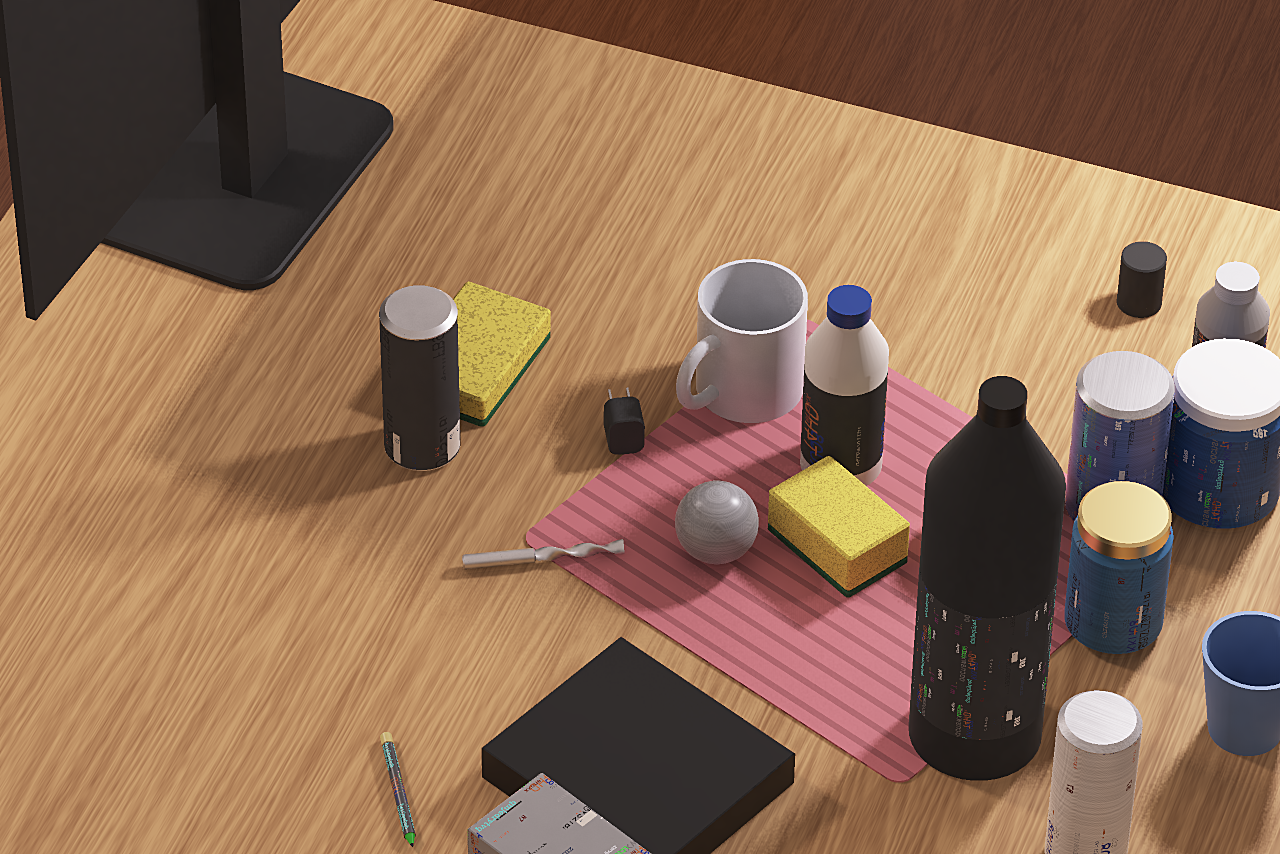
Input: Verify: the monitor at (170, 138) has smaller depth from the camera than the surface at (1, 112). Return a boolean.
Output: True
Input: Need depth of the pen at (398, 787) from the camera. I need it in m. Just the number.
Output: 3.25
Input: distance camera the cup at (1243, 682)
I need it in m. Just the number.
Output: 3.31
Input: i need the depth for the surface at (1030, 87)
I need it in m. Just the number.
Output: 5.21
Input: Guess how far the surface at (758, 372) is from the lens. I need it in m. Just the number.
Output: 3.47
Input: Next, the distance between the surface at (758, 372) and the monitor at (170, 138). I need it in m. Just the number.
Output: 0.46
